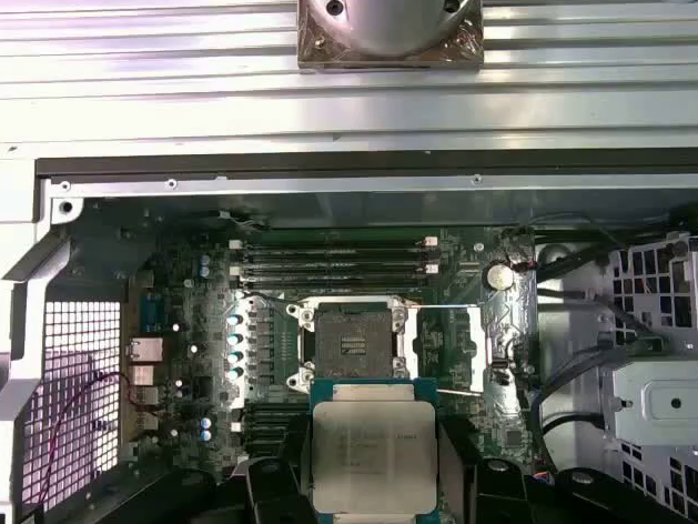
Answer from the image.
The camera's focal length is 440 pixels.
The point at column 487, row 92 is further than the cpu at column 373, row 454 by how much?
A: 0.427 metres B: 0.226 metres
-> B
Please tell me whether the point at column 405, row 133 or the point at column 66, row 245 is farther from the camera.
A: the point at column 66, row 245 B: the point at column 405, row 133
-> B
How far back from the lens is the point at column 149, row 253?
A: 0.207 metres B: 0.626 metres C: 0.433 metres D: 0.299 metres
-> D
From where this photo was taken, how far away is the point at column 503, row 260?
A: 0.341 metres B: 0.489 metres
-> A
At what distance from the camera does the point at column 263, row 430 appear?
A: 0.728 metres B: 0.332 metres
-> B
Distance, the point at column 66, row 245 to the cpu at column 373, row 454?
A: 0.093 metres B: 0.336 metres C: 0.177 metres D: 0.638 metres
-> C
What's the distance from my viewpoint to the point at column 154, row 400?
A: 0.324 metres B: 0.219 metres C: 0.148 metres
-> A
